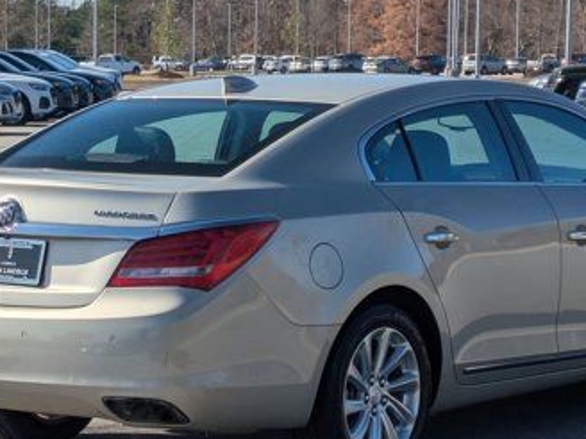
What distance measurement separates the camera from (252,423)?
664 cm

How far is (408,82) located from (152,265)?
1857mm

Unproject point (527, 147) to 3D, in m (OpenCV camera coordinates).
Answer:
(1.04, -0.32, 8.12)

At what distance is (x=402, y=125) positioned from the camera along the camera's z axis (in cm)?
756

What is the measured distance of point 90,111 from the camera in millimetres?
7959

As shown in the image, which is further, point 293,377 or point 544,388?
point 544,388

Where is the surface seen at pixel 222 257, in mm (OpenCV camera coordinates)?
(-251, 137, 6506)

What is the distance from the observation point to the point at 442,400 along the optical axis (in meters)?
7.48

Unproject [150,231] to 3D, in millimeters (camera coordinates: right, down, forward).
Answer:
(-502, 41, 6483)

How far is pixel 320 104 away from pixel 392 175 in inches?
16.2

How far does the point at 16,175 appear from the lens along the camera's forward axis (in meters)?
6.98

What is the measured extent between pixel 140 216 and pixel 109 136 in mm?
1002

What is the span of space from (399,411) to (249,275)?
1.01 metres

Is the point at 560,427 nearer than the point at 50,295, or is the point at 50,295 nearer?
the point at 50,295

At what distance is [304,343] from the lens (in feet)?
21.9

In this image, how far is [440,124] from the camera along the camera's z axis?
305 inches

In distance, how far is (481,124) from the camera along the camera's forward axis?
7.98m

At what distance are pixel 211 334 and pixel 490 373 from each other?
5.42ft

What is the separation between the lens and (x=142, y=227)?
6.50 meters

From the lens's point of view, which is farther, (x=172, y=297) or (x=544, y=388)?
(x=544, y=388)

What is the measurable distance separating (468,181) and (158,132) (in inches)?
53.0
